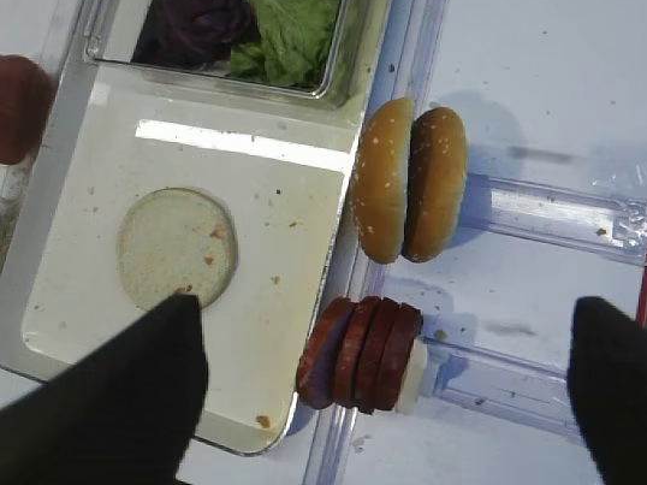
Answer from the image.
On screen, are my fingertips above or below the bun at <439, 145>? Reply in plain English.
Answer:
In the photo, the fingertips are below the bun at <439, 145>.
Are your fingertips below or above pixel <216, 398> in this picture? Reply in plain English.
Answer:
In the picture, the fingertips are above pixel <216, 398>.
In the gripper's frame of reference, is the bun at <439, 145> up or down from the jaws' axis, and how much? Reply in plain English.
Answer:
Go 2.5 centimeters down.
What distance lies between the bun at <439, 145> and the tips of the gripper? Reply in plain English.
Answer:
Something like 20.4 centimeters.
